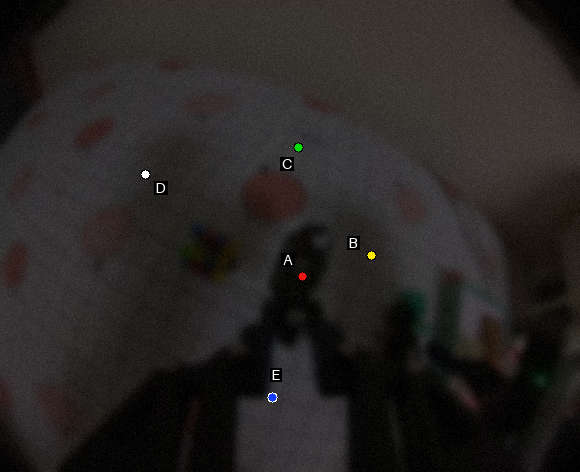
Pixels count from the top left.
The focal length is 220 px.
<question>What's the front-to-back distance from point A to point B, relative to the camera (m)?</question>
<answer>approximately 0.110 m</answer>
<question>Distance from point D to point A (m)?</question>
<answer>approximately 0.191 m</answer>
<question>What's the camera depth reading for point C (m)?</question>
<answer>approximately 0.242 m</answer>
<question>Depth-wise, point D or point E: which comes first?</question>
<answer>point E</answer>
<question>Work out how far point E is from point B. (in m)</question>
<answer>approximately 0.164 m</answer>
